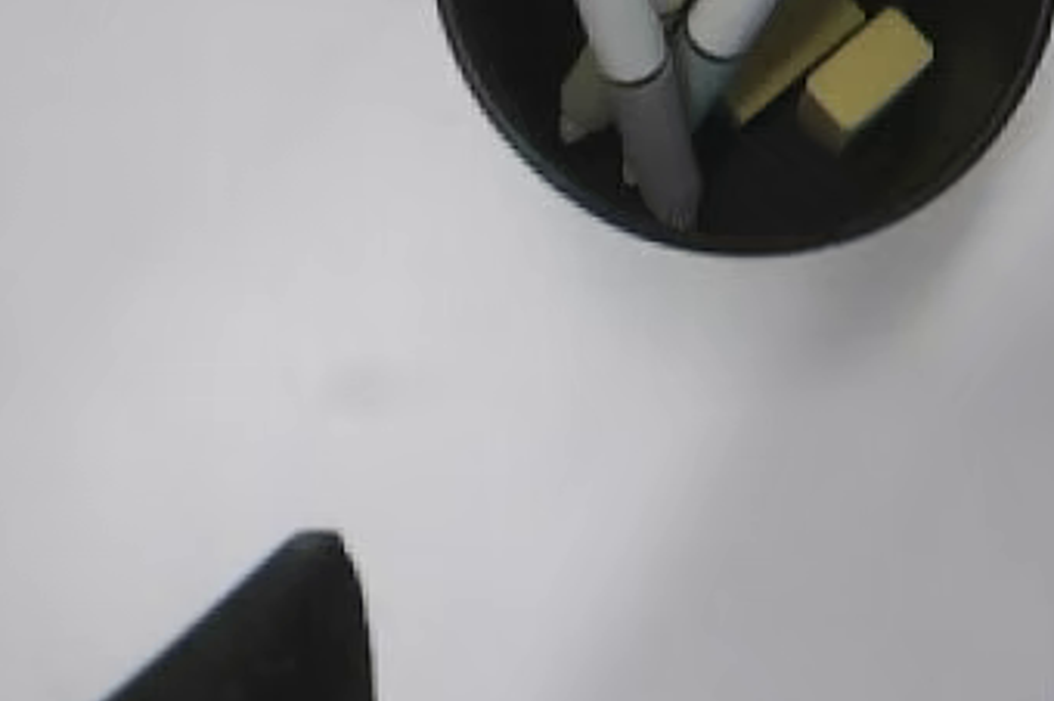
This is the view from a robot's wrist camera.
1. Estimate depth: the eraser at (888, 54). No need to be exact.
10 inches, roughly.
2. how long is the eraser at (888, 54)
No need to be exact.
1 inch end to end.
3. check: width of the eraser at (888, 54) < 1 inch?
yes
